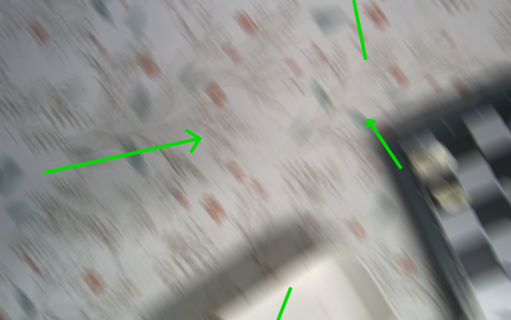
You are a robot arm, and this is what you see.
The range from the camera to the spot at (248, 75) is 289 mm.
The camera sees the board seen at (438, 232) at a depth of 247 mm.
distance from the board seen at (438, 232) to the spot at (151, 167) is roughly 251 mm
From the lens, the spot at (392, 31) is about 302 mm away.
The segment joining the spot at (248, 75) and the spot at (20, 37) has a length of 247 mm.
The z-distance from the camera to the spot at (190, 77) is 286 mm.
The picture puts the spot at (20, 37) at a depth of 287 mm.
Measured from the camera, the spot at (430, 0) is 309 mm away.
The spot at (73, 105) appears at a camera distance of 276 mm.
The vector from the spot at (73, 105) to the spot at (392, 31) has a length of 323 mm.
